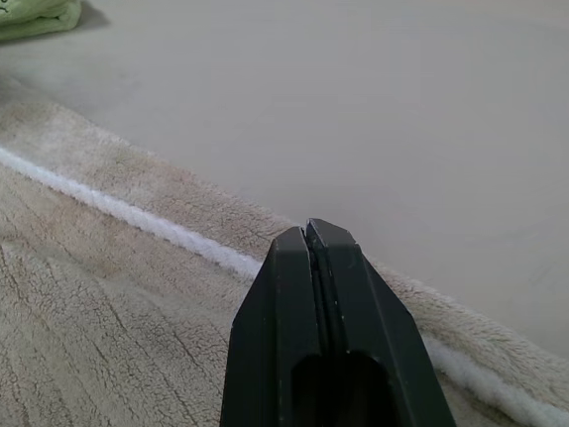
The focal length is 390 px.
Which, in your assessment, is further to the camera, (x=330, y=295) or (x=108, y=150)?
(x=108, y=150)

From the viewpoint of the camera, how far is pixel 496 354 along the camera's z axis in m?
0.116

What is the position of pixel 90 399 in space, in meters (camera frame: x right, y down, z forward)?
(-0.060, 0.057, 0.119)

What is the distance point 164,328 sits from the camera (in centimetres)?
13.1

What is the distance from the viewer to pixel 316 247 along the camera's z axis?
0.259ft

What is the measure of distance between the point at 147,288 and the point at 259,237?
4.8cm

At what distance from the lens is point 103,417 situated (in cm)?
11.5

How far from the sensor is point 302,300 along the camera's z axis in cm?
6.5

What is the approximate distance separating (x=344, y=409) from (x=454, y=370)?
0.068 metres

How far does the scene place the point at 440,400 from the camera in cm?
5.6

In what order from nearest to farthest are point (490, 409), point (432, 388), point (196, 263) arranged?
point (432, 388) → point (490, 409) → point (196, 263)

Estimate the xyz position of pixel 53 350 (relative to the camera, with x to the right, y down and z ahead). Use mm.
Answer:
(-79, 47, 131)

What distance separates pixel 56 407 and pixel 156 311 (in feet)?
0.132

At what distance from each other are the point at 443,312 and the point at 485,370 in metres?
0.021

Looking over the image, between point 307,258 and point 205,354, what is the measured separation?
0.223ft

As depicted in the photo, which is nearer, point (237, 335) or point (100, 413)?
point (237, 335)

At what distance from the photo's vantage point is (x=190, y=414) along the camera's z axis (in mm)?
112

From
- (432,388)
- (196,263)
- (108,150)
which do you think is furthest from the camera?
(108,150)

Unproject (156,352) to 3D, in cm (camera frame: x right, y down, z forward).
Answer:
(-4.1, 4.5, 12.6)

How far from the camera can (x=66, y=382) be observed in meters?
0.123

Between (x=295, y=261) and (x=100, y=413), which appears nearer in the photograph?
(x=295, y=261)

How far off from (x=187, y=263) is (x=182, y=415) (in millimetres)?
58

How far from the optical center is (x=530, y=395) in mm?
108
